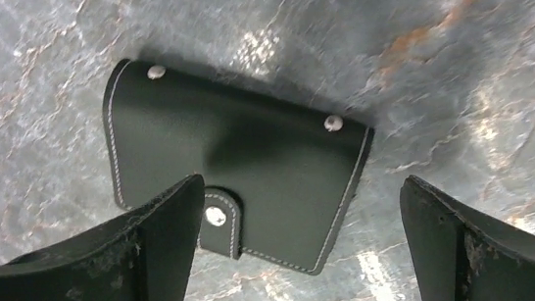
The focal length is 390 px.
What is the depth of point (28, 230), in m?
0.23
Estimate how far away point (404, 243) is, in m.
0.18
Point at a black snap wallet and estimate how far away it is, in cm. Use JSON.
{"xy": [280, 164], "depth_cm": 15.3}
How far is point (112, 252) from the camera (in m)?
0.08
